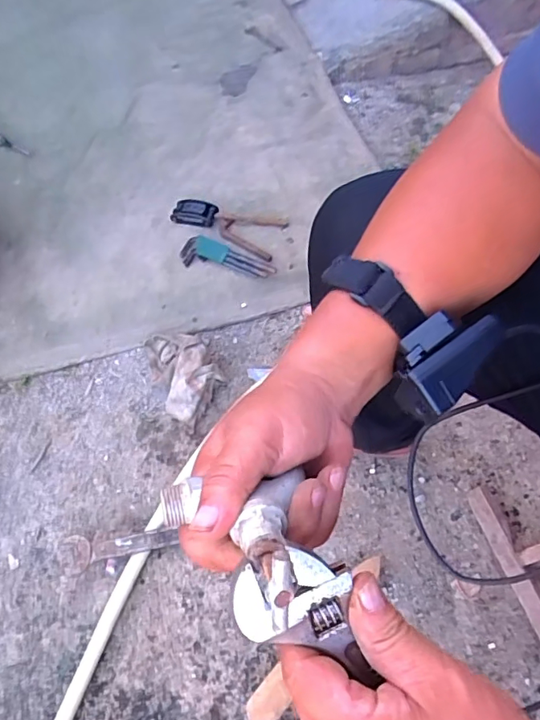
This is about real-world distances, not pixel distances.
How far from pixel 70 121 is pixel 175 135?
0.713 ft

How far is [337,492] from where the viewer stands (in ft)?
0.870

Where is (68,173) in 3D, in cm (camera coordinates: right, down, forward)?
(-39.9, -35.8, 103.7)

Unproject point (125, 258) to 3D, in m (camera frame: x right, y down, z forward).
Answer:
(-0.269, -0.180, 0.960)

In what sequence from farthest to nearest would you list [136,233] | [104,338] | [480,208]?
1. [136,233]
2. [104,338]
3. [480,208]

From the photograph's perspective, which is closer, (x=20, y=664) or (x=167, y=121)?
(x=20, y=664)

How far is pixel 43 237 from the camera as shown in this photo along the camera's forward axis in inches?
38.23

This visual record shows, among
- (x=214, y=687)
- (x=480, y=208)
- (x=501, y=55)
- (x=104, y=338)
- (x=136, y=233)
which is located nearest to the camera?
(x=480, y=208)

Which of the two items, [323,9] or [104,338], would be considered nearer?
[104,338]

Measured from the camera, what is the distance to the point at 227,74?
47.08 inches

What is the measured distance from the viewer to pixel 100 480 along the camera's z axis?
2.477 ft

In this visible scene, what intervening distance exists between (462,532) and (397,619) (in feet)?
1.898

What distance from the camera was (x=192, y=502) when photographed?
0.242 meters

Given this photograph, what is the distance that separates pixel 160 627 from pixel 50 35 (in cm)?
124.9

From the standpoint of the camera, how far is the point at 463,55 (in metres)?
1.240

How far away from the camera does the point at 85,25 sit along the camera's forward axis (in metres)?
1.203

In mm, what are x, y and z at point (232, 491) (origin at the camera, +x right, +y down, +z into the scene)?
(-17, 62, 228)

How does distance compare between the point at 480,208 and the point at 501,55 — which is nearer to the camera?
the point at 480,208

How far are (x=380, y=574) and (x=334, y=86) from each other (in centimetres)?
104.2

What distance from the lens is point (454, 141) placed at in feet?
1.041

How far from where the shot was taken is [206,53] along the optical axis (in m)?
1.229

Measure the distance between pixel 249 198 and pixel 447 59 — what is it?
61.2 centimetres

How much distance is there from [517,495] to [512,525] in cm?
4.9
